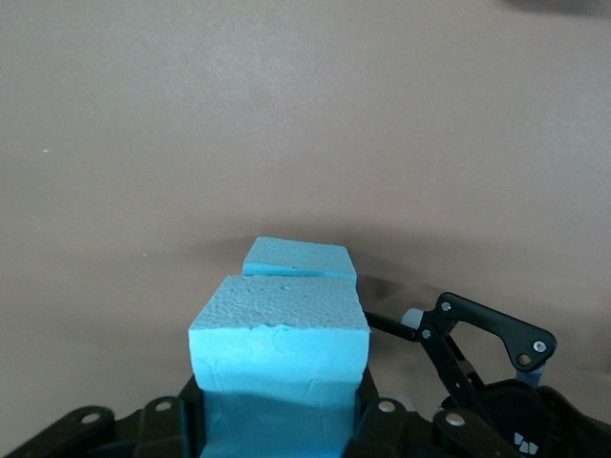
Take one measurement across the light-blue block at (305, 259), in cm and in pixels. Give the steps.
Physical size ~ 5.2 cm
Opposite edges: (247, 254), (351, 263)
Size in pixels = sqrt((351 - 247)**2 + (263 - 254)**2) = 104 px
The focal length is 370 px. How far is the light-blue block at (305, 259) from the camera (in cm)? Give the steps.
Distance = focal length * physical size / size in pixels = 370 * 5.2 / 104 = 18.5 cm
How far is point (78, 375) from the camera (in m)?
0.264
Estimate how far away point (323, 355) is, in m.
0.119
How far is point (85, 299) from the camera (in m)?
0.251
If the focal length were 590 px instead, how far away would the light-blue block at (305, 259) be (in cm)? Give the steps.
Distance = focal length * physical size / size in pixels = 590 * 5.2 / 104 = 29.5 cm
